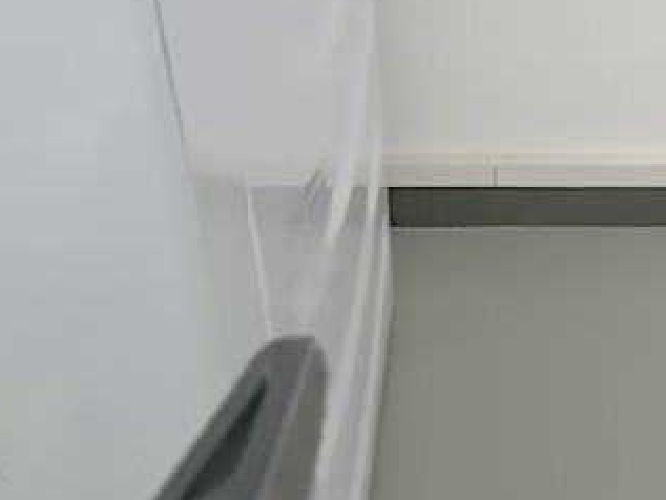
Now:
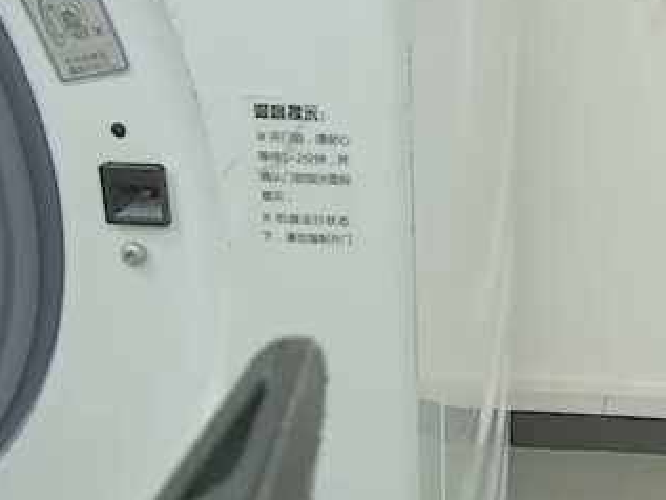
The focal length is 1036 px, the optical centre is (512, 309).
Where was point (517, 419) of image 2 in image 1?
[397, 196]
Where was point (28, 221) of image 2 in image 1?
out of view
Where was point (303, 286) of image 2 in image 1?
out of view
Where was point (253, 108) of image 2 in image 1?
out of view
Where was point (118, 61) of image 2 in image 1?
out of view
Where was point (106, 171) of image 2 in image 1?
out of view
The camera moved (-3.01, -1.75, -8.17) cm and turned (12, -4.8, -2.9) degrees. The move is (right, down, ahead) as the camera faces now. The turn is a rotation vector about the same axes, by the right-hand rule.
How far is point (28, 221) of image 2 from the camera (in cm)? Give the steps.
Match in image 1: out of view, so can't triangulate
Estimated depth ≈ 36.6 cm
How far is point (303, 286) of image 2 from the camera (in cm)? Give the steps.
Match in image 1: out of view, so can't triangulate
Estimated depth ≈ 34.8 cm
